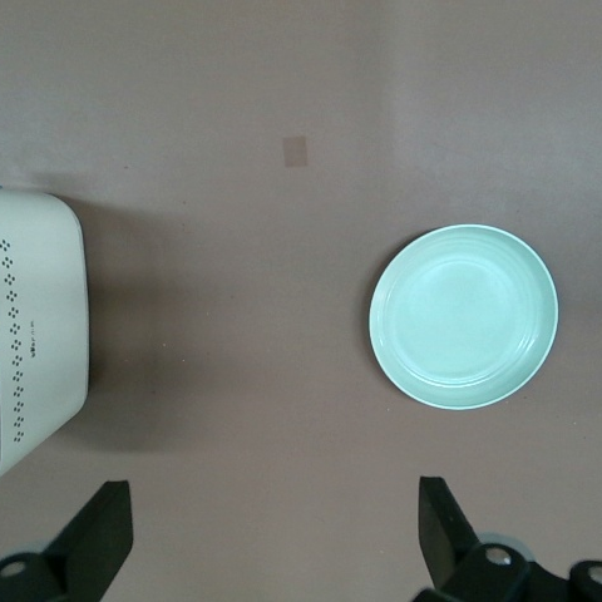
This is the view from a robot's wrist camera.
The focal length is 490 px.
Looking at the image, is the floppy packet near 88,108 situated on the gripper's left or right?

Not in this picture.

